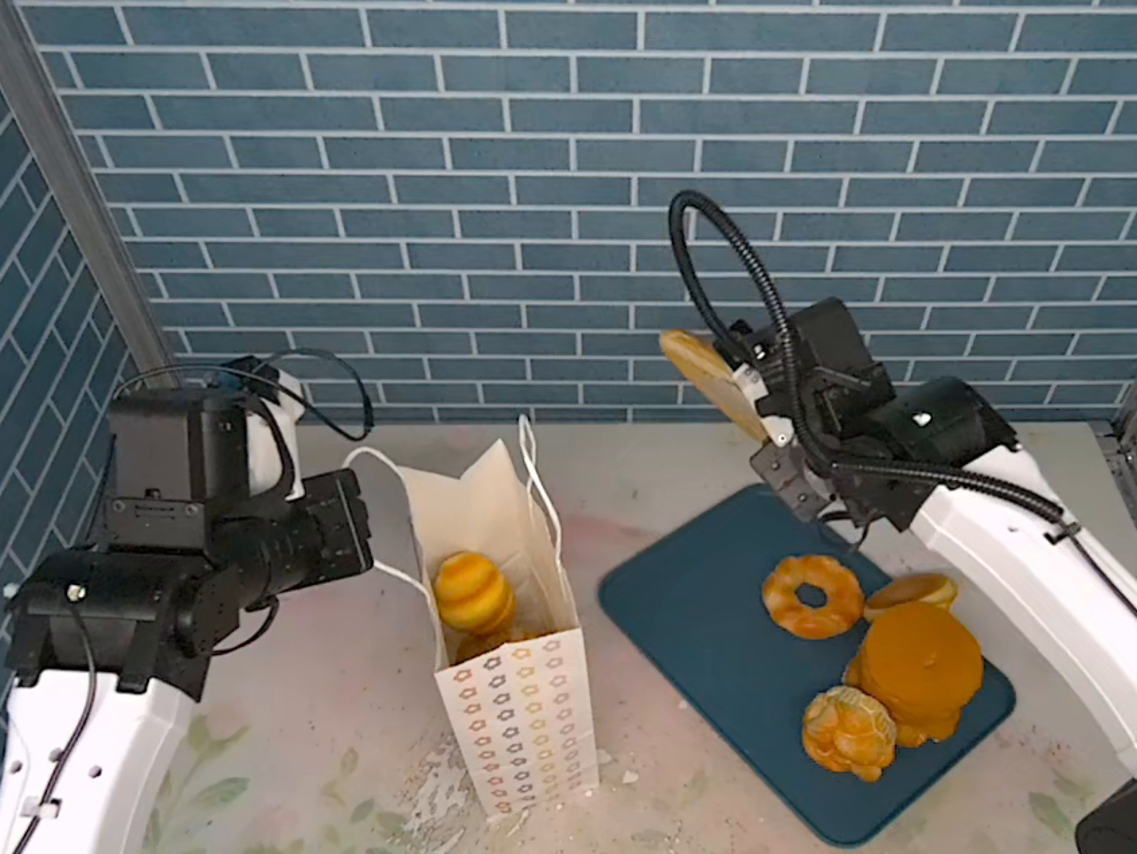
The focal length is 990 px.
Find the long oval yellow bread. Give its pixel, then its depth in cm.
(475, 603), 89.7 cm
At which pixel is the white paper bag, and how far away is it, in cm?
(511, 647), 72.4 cm
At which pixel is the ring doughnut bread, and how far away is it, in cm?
(846, 597), 104.7 cm
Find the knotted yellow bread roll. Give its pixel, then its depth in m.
(848, 729), 0.893 m
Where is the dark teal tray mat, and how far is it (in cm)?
(695, 596), 106.9 cm
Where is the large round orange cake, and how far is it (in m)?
(923, 662), 0.923 m
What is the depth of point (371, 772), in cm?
95.3
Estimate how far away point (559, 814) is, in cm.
92.2
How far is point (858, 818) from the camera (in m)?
0.911
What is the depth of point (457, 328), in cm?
117.5
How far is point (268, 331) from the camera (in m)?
1.183
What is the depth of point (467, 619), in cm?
90.1
